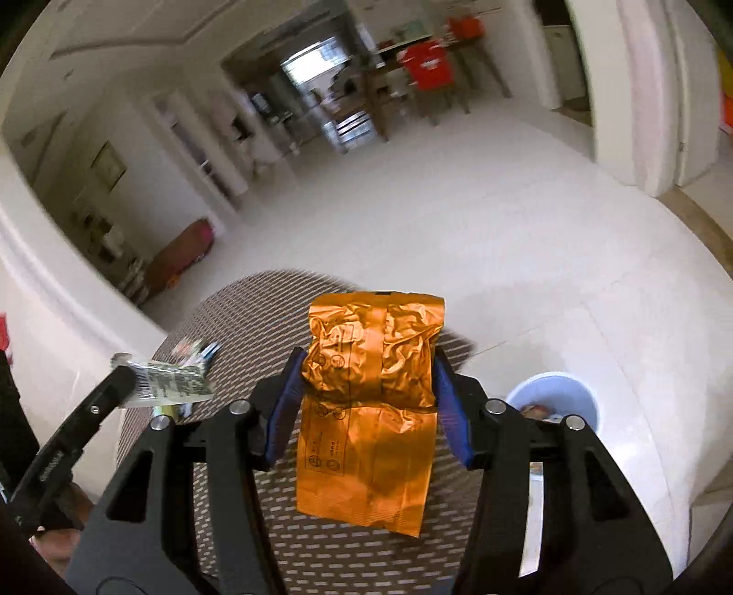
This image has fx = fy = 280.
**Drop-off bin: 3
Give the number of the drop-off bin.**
The drop-off bin is number 3.

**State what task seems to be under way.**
The gripper seems to be picking up or moving a shiny orange packet.

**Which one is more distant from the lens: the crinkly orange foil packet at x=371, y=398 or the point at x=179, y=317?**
the point at x=179, y=317

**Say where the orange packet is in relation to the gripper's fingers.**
Between the gripper's fingers

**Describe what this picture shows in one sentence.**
A gripper holds a crinkly orange packet above a dark patterned round surface, in a home with a pale tiled floor and red-covered chairs in the background.

